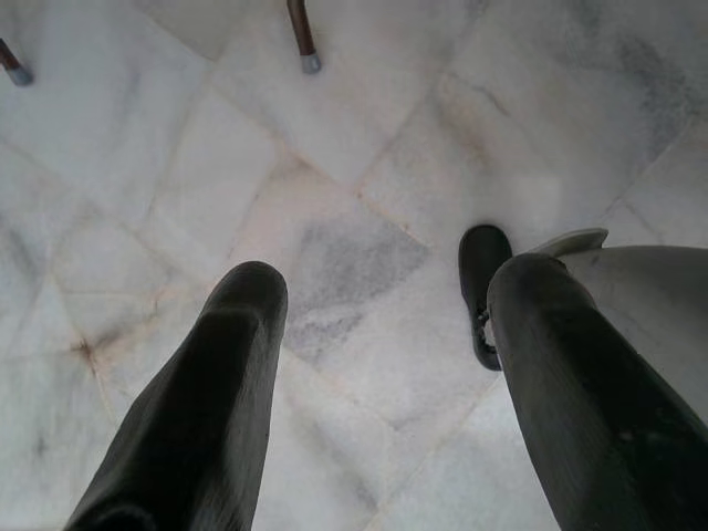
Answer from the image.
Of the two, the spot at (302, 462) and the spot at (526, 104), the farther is the spot at (302, 462).
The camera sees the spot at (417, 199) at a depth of 60 centimeters.
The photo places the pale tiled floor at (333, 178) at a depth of 61 centimeters.
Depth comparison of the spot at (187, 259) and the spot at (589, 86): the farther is the spot at (187, 259).
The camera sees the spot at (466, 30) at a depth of 57 centimeters.
